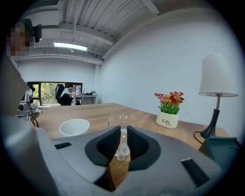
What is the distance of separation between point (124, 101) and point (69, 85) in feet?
8.948

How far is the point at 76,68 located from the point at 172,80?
3.803 meters

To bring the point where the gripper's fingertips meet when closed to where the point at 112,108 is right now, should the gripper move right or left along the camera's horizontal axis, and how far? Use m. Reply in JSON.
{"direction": "left", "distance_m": 0.103}

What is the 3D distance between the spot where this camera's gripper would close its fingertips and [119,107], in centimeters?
53.3

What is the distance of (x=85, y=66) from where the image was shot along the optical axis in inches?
102.82

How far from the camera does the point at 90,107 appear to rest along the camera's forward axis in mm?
526

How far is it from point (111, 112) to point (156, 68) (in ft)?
3.150

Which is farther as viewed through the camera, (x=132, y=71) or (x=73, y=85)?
(x=73, y=85)

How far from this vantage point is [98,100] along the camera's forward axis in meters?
2.896

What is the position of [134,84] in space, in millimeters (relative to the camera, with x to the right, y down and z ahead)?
(243, -278, 1205)

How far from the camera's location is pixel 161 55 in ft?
2.372

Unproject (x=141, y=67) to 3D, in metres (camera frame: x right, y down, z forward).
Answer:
(0.371, -0.602, 1.043)

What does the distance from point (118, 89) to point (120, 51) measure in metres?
1.220

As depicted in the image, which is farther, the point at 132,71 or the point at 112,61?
the point at 112,61

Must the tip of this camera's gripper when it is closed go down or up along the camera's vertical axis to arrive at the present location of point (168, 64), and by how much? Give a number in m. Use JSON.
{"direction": "up", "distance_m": 0.559}

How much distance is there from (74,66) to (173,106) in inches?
150.70

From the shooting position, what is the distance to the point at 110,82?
1.968m

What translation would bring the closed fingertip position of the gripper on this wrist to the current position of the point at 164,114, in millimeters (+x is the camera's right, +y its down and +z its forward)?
(227, 35, 151)

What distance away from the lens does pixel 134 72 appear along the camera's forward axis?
1.172 m

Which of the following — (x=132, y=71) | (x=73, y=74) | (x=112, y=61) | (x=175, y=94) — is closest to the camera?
(x=175, y=94)

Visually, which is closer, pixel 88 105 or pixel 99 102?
pixel 88 105

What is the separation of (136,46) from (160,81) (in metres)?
1.018

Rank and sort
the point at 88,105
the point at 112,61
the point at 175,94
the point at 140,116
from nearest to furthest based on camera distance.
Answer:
1. the point at 175,94
2. the point at 140,116
3. the point at 88,105
4. the point at 112,61

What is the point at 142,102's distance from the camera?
1062mm

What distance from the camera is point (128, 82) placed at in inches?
51.86

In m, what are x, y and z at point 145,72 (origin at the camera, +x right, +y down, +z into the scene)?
(0.426, -0.463, 0.986)

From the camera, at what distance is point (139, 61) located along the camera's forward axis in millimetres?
1064
